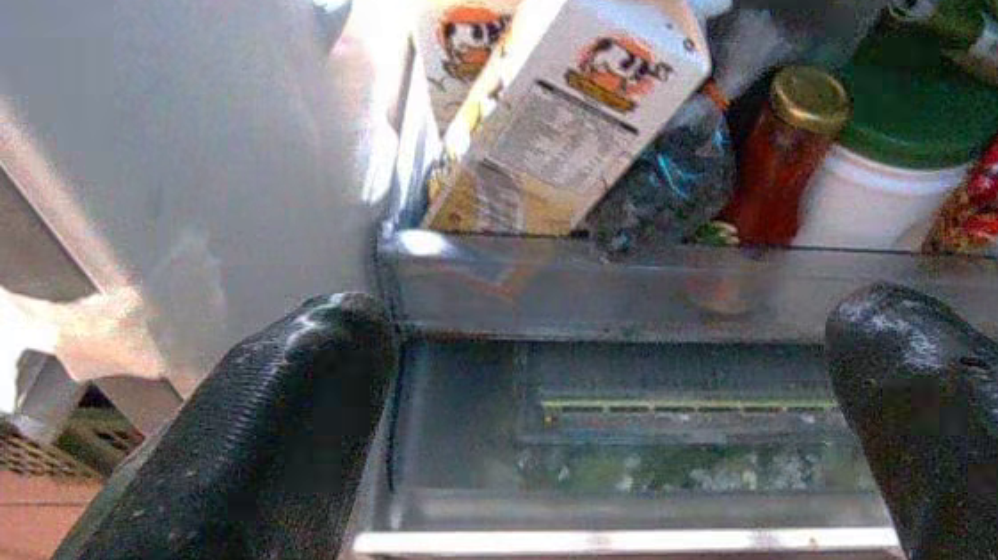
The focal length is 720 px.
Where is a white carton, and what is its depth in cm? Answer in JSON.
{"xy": [602, 52], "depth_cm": 28.5}
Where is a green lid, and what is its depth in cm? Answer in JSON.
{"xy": [918, 116], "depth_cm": 35.1}
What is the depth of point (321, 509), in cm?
7.8
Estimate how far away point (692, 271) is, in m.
0.383
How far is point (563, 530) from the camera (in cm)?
40.8
